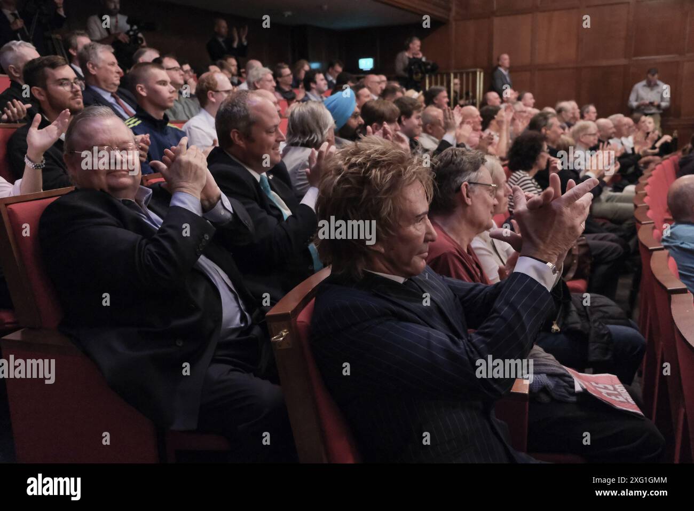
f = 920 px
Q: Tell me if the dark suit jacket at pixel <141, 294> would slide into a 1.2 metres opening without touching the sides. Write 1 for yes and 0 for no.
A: 1
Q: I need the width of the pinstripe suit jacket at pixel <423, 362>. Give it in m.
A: 0.42
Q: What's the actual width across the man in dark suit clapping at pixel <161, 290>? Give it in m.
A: 0.49
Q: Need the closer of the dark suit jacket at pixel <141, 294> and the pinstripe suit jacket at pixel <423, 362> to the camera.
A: pinstripe suit jacket
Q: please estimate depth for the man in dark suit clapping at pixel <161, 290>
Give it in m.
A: 2.17
